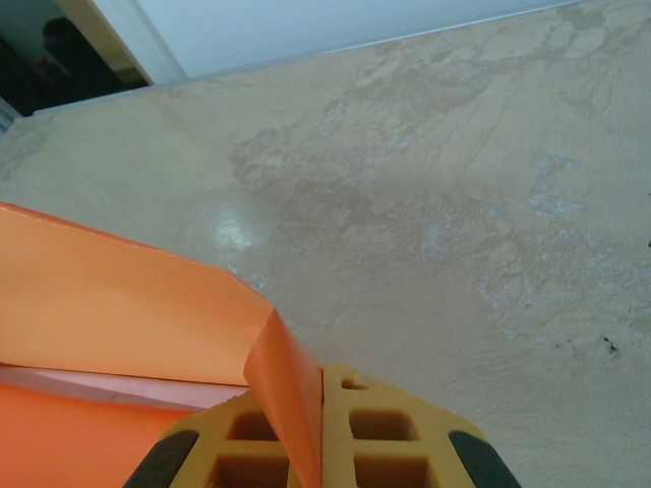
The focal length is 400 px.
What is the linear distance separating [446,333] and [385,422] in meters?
0.18

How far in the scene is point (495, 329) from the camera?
234 mm

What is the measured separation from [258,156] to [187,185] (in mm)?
79

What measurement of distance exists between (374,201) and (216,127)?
8.86 inches

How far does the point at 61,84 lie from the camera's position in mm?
2514

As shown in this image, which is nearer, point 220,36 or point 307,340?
point 307,340

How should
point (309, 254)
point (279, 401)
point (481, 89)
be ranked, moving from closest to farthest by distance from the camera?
point (279, 401), point (309, 254), point (481, 89)

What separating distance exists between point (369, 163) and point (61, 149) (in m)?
0.44

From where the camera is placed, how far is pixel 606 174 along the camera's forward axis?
0.872ft

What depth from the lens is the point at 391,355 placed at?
245 millimetres

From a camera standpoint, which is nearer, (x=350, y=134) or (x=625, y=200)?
(x=625, y=200)

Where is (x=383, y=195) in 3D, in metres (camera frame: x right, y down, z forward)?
(0.048, -0.036, 0.315)

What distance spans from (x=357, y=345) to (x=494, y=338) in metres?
0.08

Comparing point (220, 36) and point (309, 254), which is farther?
point (220, 36)

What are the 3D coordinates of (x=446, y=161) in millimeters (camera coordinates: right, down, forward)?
(97, -63, 315)

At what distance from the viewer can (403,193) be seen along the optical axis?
311mm

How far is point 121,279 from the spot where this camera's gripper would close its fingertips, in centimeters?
5.9

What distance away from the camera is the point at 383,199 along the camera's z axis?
31.3 cm

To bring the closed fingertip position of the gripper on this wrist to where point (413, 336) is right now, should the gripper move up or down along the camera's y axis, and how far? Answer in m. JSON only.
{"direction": "down", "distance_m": 0.024}

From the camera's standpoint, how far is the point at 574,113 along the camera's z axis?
301mm

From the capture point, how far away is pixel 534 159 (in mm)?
290

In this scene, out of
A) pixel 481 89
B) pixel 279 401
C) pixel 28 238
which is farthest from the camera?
pixel 481 89

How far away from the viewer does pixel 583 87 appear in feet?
1.02

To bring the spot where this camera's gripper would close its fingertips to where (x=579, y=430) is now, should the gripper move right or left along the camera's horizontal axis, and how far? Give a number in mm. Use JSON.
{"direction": "right", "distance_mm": 126}

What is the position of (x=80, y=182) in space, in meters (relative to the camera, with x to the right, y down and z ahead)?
(-0.287, -0.070, 0.471)

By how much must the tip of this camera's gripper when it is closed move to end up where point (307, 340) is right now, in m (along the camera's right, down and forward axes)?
(-0.011, 0.032, 0.174)

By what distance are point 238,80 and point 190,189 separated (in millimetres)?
169
